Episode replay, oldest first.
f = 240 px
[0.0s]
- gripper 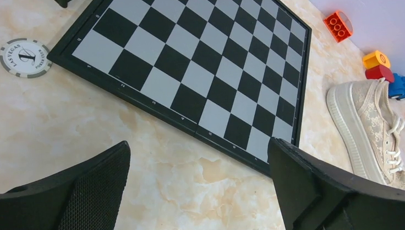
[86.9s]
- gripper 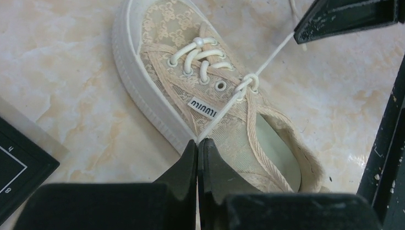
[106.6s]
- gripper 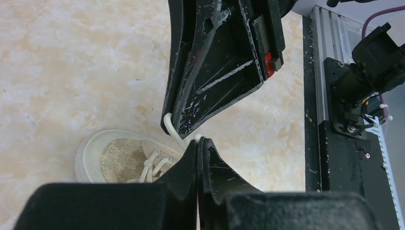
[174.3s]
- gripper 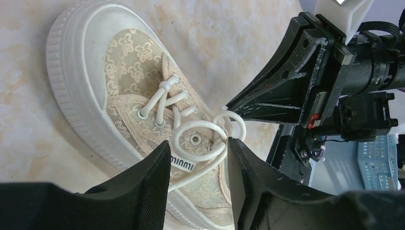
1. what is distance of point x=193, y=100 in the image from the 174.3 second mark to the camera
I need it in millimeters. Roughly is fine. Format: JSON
{"estimate_mm": 218}
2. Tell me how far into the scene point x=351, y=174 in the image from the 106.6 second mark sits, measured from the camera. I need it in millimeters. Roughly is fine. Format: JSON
{"estimate_mm": 397}
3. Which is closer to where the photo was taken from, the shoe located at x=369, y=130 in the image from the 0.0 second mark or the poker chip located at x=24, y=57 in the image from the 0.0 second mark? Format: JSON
{"estimate": "poker chip"}
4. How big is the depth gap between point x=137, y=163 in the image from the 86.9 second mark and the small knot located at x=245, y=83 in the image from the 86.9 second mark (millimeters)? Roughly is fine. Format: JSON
{"estimate_mm": 30}
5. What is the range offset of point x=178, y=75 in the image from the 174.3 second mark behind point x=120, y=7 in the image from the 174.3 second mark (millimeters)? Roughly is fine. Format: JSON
{"estimate_mm": 36}
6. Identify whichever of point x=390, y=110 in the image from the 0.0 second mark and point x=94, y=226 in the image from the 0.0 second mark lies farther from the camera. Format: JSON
{"estimate": "point x=390, y=110 in the image from the 0.0 second mark"}
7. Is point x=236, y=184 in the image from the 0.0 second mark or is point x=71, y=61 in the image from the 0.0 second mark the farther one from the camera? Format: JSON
{"estimate": "point x=236, y=184 in the image from the 0.0 second mark"}
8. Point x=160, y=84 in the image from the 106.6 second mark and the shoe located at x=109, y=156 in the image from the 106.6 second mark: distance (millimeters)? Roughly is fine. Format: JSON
{"estimate_mm": 166}
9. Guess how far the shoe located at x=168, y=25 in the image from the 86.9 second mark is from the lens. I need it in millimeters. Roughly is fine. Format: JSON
{"estimate_mm": 213}
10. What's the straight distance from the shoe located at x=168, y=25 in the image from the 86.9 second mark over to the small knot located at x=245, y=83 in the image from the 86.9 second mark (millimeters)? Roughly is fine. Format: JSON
{"estimate_mm": 89}
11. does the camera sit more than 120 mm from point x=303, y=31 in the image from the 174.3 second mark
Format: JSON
{"estimate": true}
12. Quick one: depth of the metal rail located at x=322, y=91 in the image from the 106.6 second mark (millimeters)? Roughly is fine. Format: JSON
{"estimate_mm": 485}
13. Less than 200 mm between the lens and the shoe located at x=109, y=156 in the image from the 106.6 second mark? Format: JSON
{"estimate": false}
